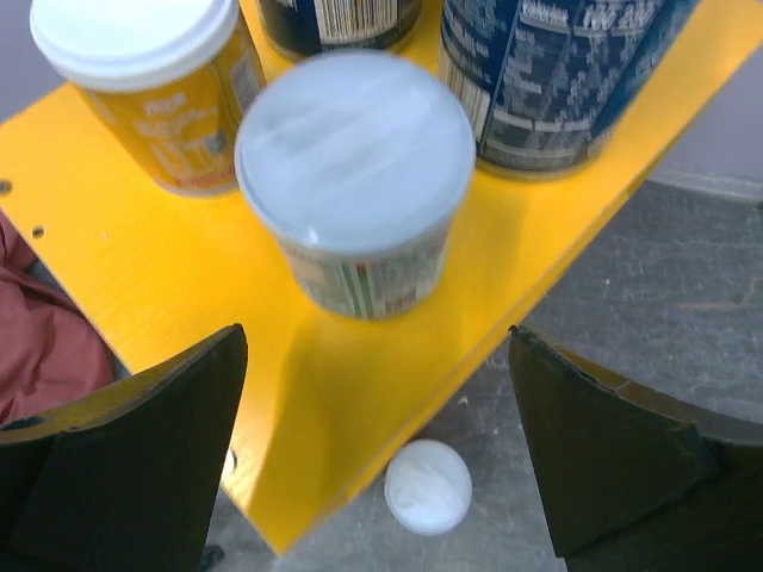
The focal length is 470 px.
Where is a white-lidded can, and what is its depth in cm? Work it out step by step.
Position in the image: (355, 143)
Edge pixels: (275, 234), (466, 119)
Apparent size = √((466 - 275)² + (234 - 119)²) = 223 px
True size ≈ 6.2 cm
Distance = focal length · true size / apparent size = 470 · 6.2 / 223 = 13.1 cm
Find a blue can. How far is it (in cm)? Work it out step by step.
Position in the image: (303, 29)
Edge pixels: (265, 29), (411, 29)
Apparent size = 411 - 265 = 146 px
True size ≈ 7.1 cm
Distance = focal length · true size / apparent size = 470 · 7.1 / 146 = 22.9 cm
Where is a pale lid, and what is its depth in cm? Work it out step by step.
Position in the image: (107, 44)
Edge pixels: (37, 45), (222, 45)
Apparent size = 222 - 37 = 185 px
True size ≈ 5.6 cm
Distance = focal length · true size / apparent size = 470 · 5.6 / 185 = 14.2 cm
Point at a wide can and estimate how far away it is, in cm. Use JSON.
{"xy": [168, 72], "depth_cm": 14.5}
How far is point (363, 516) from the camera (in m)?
0.470
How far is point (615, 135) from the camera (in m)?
0.212
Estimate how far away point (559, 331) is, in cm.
53.4
